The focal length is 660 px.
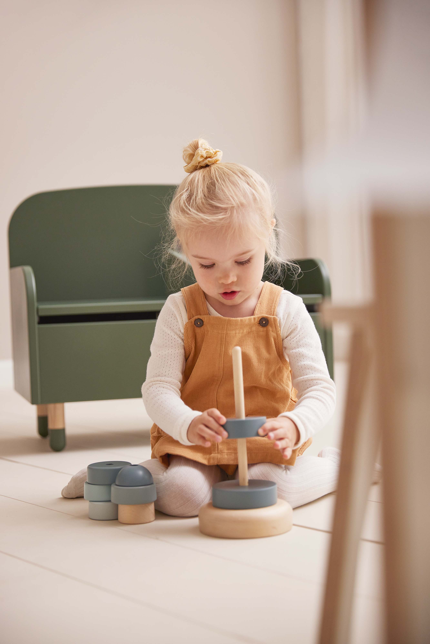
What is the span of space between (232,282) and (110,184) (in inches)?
73.6

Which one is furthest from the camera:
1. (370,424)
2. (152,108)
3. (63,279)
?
(152,108)

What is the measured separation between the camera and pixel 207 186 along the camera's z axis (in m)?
1.03

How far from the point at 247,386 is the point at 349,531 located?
1.89ft

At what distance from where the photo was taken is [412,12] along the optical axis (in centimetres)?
35

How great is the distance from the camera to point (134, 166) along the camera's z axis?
3018 mm

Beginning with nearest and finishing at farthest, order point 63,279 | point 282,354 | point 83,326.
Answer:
1. point 282,354
2. point 83,326
3. point 63,279

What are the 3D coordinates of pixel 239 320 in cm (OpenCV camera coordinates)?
(4, 0, 104)

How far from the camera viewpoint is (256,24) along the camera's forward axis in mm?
3227

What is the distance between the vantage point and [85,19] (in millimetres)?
2895

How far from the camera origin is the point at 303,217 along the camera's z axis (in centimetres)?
337

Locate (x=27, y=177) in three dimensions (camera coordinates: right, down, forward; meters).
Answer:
(-0.80, -0.61, 2.81)

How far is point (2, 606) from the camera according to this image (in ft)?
2.16

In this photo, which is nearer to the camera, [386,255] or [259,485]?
[386,255]

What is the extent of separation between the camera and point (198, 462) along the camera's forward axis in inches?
39.8

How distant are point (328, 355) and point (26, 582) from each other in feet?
3.31

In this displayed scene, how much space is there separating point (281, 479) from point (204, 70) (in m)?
2.59

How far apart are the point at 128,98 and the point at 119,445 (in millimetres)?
1943

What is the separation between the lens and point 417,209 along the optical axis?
365mm

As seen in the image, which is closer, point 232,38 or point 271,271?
point 271,271

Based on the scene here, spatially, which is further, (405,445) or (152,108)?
(152,108)

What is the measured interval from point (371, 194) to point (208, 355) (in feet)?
2.24

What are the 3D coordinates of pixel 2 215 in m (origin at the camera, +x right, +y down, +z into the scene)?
(-0.89, -0.45, 2.78)
